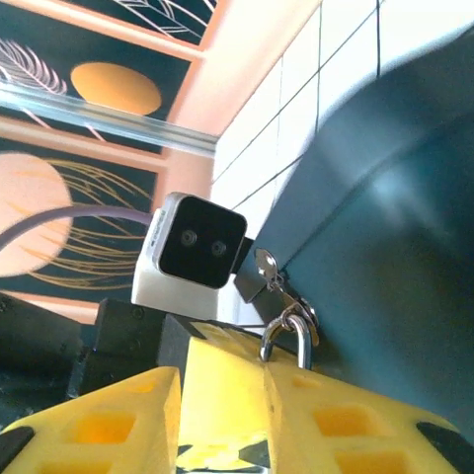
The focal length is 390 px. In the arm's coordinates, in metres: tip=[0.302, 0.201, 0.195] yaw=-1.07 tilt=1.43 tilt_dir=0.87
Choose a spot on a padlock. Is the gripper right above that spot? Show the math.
Padlock: pixel (304, 343)
Going straight down, the gripper lands: right of the image
Error right in the image ≈ -0.013 m
Error up in the image ≈ 0.023 m
Image right, in the arm's axes = (cos(yaw), sin(yaw)) = (cos(-1.07), sin(-1.07)) = (0.480, -0.877)
Image up, in the arm's axes = (-sin(yaw), cos(yaw)) = (0.877, 0.480)
Move = error right × image right + error up × image up = -0.013 × (0.480, -0.877) + 0.023 × (0.877, 0.480) = (0.014, 0.022) m
New position = tip + move = (0.302, 0.201) + (0.014, 0.022) = (0.316, 0.223) m
Distance to move = √(0.014² + 0.022²) = 0.026 m
Lined up (within 0.02 m)? 0.026 ≥ 0.02, so no
